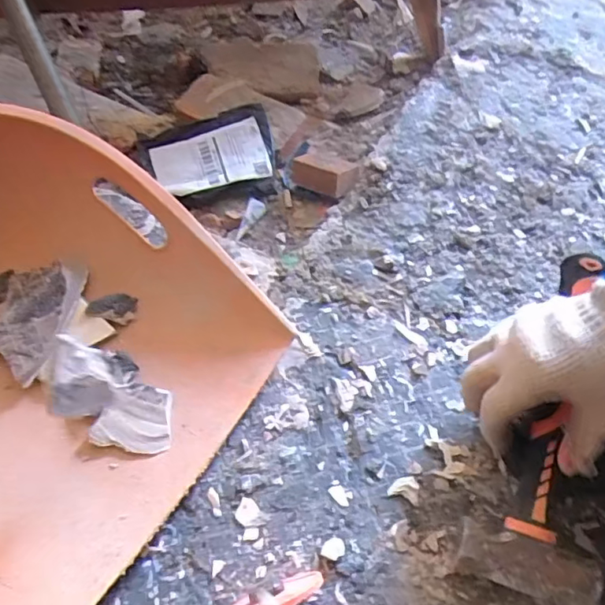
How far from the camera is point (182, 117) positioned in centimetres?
77.7

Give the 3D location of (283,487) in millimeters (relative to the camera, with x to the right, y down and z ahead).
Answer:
(-16, 158, 478)

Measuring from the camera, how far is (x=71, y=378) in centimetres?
40.7

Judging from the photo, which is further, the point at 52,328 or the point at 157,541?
the point at 52,328

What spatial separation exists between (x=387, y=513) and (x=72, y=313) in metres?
0.34

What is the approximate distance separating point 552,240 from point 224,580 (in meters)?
0.48

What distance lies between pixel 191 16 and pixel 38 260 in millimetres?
607

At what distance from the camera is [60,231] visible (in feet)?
1.87

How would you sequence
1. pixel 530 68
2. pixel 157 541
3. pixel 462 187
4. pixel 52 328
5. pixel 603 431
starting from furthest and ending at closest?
pixel 530 68 → pixel 462 187 → pixel 52 328 → pixel 157 541 → pixel 603 431

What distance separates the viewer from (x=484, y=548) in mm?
416

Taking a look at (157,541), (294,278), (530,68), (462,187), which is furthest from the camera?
(530,68)

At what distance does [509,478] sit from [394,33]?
2.791 feet

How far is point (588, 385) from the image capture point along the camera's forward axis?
40.3 centimetres

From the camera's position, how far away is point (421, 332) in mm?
561

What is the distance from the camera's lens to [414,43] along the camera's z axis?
998 millimetres

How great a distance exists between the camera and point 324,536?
458 mm

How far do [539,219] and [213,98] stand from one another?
1.552 ft

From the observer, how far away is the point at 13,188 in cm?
54.6

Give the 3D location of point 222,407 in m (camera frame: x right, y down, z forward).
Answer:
(-0.072, 0.094, 0.502)

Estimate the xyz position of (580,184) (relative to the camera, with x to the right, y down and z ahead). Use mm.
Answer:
(335, -142, 674)

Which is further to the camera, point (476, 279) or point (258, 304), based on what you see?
point (476, 279)

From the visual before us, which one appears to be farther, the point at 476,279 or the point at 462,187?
the point at 462,187

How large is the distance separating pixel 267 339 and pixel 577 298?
26.8cm
